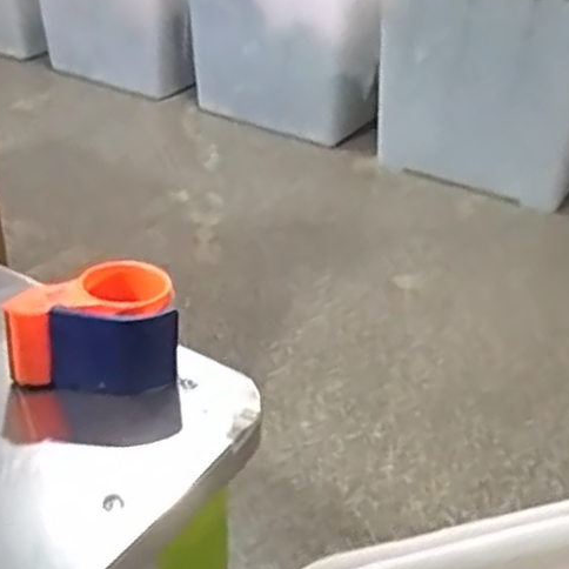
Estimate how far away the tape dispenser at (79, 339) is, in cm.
73.8
